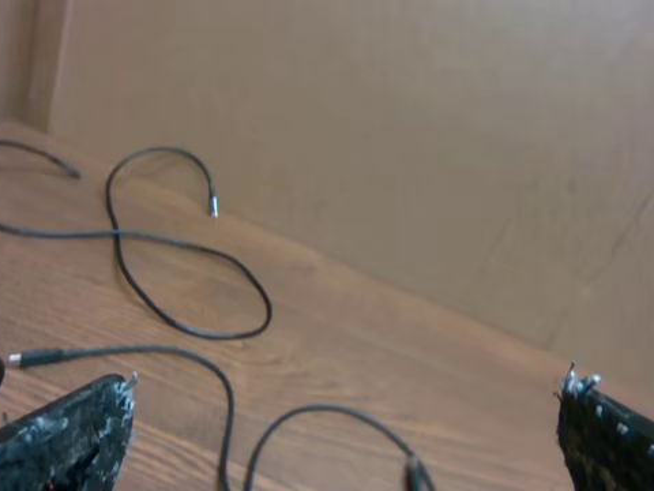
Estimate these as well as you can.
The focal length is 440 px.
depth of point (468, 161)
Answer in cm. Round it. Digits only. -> 58
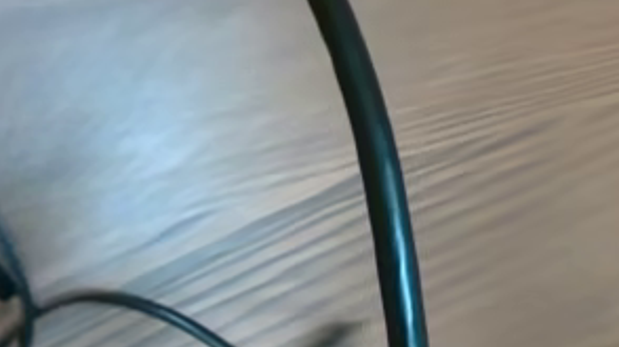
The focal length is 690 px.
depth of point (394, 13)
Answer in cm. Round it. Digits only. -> 33
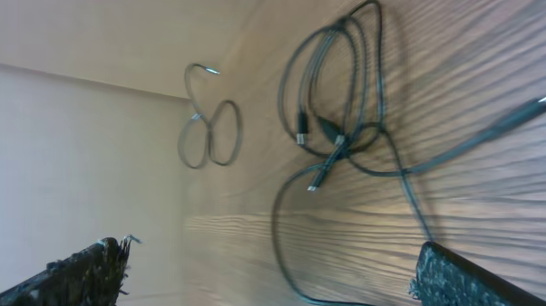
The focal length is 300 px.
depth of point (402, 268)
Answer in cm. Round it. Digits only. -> 23
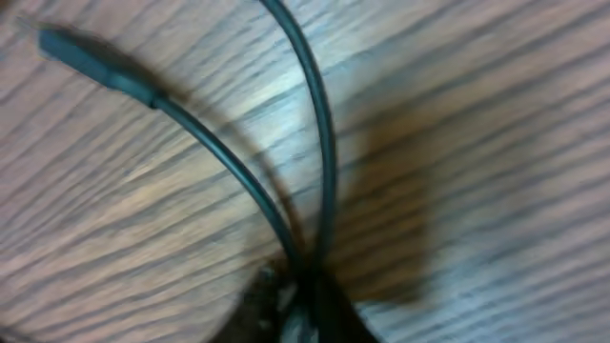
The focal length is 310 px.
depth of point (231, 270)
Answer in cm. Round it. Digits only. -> 10
